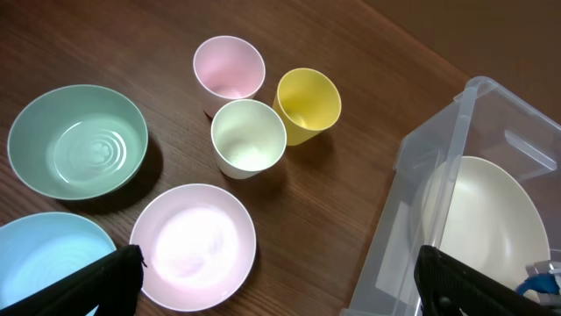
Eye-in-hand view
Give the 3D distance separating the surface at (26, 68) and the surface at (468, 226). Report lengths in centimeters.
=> 60.1 cm
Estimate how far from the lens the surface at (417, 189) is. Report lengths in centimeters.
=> 32.3 cm
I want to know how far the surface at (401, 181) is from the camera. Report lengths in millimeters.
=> 379 mm
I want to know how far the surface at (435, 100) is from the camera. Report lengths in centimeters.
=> 48.6 cm
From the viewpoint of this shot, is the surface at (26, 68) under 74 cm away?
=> yes
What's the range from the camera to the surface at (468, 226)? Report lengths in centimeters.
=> 40.4 cm
